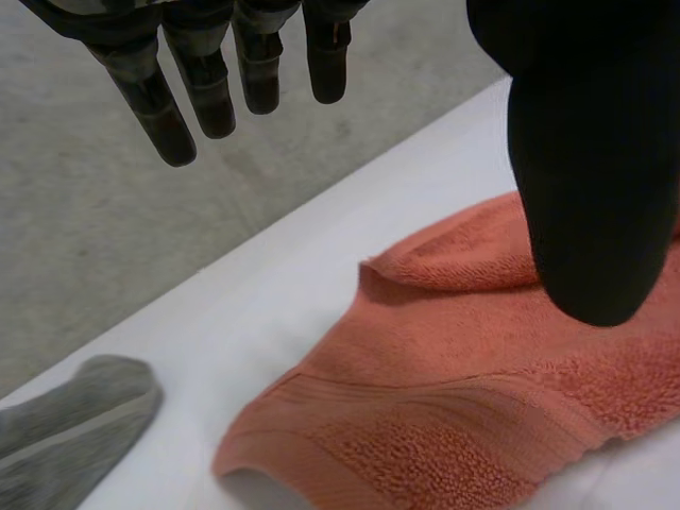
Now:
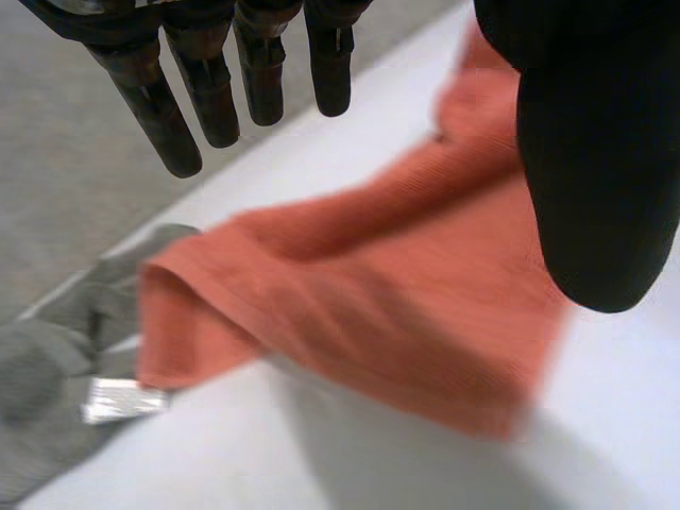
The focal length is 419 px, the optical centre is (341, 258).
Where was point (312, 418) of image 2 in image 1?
out of view
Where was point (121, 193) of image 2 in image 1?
[53, 307]
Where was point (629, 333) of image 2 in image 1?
out of view
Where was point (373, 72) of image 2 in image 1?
[366, 174]
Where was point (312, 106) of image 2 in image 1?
[298, 208]
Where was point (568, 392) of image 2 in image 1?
out of view
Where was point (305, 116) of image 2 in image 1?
[290, 218]
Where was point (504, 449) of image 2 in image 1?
out of view
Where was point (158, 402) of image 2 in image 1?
out of view
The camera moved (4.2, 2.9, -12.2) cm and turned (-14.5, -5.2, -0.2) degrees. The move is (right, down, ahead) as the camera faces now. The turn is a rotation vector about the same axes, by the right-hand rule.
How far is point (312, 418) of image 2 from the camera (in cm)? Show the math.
Same point in image 1: out of view, so can't triangulate
Estimated depth ≈ 22.1 cm
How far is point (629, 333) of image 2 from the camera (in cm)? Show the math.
Same point in image 1: out of view, so can't triangulate
Estimated depth ≈ 17.5 cm
